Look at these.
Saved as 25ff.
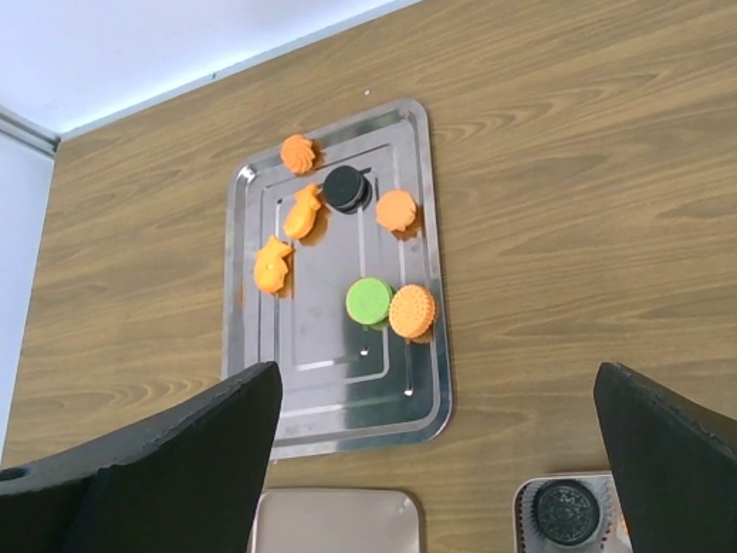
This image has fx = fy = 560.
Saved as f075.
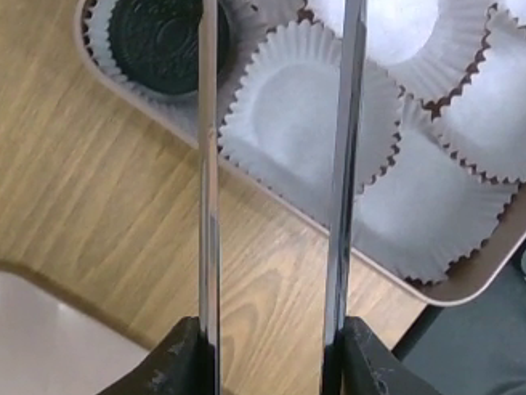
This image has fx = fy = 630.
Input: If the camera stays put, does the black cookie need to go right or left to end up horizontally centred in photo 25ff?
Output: left
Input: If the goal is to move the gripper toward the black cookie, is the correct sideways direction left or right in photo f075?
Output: left
